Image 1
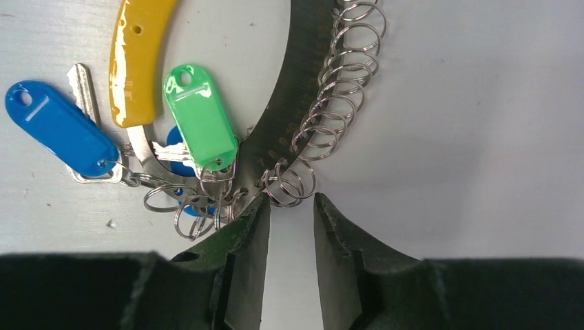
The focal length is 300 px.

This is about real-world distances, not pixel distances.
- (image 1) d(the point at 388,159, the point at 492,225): 89 mm.
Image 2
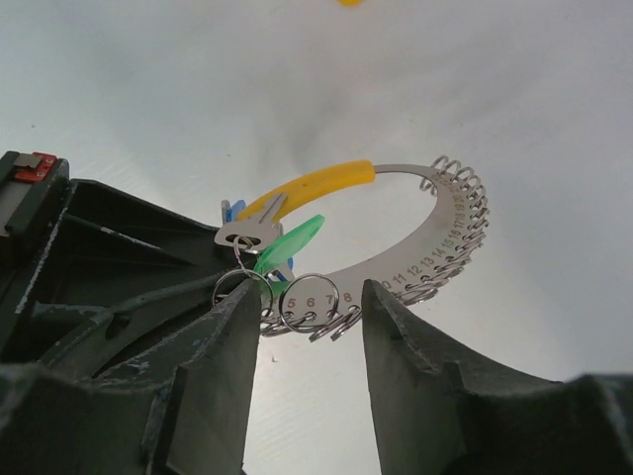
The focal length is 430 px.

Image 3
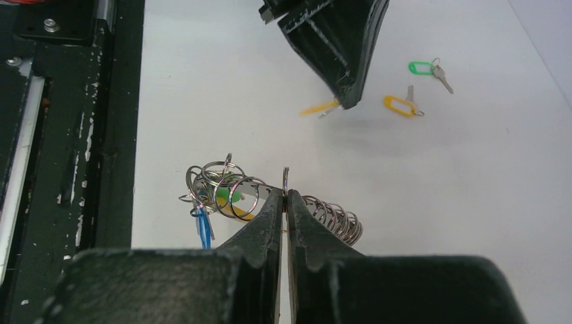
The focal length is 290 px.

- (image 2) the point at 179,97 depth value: 255 mm.
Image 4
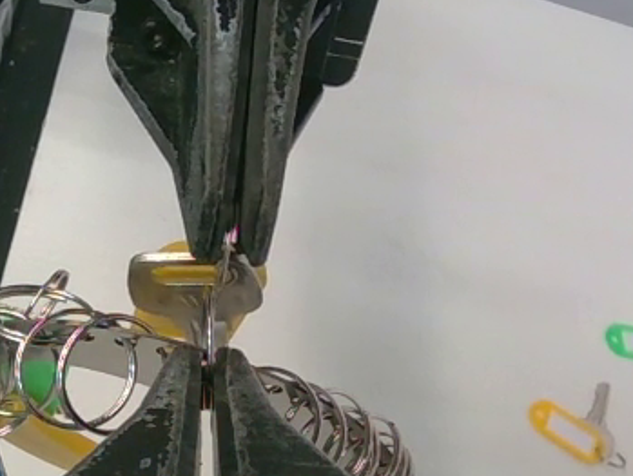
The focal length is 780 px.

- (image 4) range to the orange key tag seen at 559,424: 476 mm.
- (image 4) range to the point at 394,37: 622 mm.
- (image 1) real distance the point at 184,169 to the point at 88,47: 63 mm.
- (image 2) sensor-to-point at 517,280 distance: 297 mm.
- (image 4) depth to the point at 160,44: 170 mm.
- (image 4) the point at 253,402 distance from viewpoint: 111 mm.
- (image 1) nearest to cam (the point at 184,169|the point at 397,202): The point at 184,169.
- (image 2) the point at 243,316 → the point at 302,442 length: 245 mm.
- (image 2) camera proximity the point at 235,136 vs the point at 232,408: The point at 232,408.
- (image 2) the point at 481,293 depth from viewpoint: 297 mm.
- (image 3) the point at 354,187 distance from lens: 339 mm.
